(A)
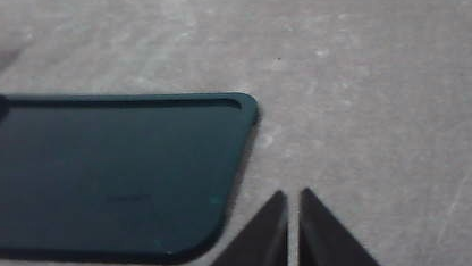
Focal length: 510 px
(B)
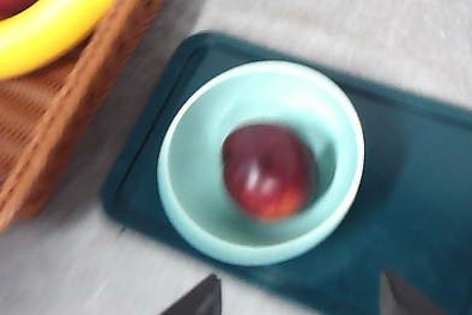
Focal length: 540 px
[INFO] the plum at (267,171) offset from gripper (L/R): 1.8 centimetres left
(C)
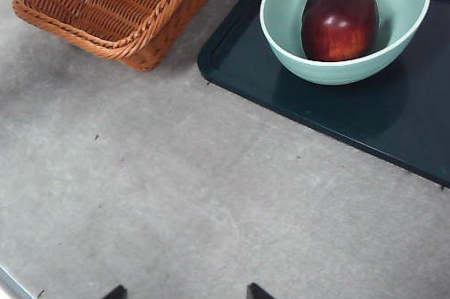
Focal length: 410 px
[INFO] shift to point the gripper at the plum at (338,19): 11.3 centimetres right, 8.8 centimetres up
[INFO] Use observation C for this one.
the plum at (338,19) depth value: 30.1 centimetres
